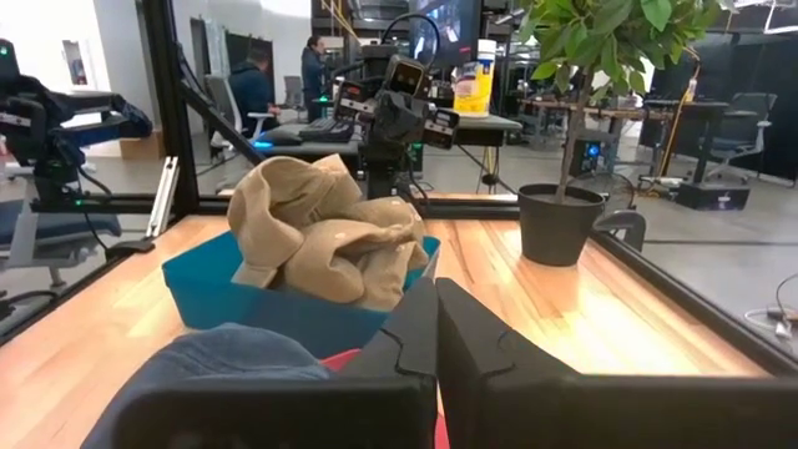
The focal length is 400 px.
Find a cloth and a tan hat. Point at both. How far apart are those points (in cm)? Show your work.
Cloth: at (233, 351), depth ~ 17.9 cm
Tan hat: at (269, 241), depth ~ 33.6 cm
Difference in the image plane ~ 5.5 cm
Depth difference = 33.6 - 17.9 = 15.7 cm
Total distance = sqrt(difference in the image plane**2 + depth difference**2) = sqrt(5.5**2 + 15.7**2) = 16.6 cm
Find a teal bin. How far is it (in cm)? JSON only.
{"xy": [331, 326], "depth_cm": 35.7}
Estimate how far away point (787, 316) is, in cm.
219.4
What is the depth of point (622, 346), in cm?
41.1
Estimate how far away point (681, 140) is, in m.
4.781
